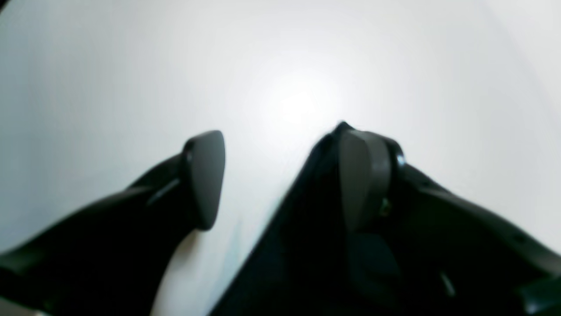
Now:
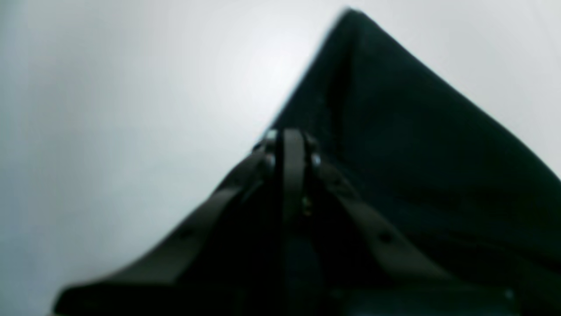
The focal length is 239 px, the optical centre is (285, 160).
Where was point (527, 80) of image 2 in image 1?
[522, 178]
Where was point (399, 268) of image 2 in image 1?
on the gripper
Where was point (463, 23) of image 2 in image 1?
[453, 127]
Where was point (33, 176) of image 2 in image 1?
hidden
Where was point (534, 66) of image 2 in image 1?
[529, 162]
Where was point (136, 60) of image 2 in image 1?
hidden
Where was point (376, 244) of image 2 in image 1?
on the gripper
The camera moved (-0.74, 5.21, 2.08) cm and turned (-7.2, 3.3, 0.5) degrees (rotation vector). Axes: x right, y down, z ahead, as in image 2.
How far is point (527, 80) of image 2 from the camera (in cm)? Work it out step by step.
Match in image 1: (522, 178)
Lens distortion: too large to triangulate
Estimated depth ≈ 19.0 cm
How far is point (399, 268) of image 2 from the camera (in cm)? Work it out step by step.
Match in image 1: it moves with the camera, so can't triangulate
Estimated depth ≈ 5.5 cm
